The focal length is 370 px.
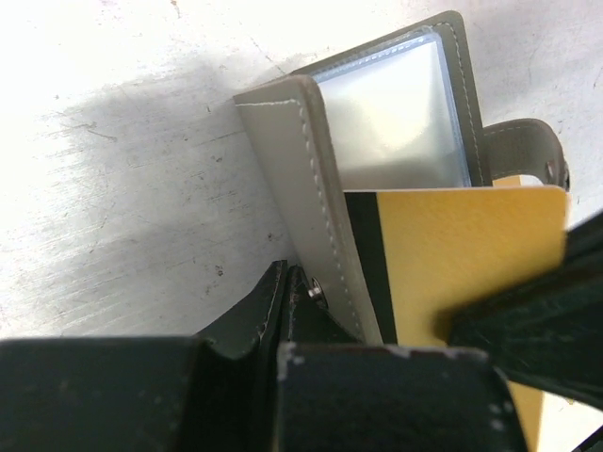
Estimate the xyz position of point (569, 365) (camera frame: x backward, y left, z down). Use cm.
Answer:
(-7.3, -5.4, 2.7)

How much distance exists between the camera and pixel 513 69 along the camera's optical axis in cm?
18.3

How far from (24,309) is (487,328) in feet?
0.437

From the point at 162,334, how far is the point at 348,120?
0.103m

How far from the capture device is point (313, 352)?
0.033 metres

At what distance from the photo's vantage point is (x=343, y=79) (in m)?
0.123

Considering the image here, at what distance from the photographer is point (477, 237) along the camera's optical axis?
7.4 cm

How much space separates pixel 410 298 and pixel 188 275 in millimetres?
83

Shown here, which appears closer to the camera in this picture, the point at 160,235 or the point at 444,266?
the point at 444,266

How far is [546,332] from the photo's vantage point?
2.78 inches

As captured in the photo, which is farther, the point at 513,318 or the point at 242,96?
the point at 242,96

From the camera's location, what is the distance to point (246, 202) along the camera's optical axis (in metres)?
0.140

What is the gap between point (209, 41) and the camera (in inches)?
4.82

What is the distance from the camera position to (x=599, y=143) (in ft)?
0.743

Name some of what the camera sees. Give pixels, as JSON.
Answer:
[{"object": "open card holder", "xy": [283, 159]}]

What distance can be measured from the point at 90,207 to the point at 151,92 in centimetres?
4.2

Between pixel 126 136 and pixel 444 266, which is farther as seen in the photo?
pixel 126 136

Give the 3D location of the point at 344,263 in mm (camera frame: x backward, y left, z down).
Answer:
(-84, -10, 7)
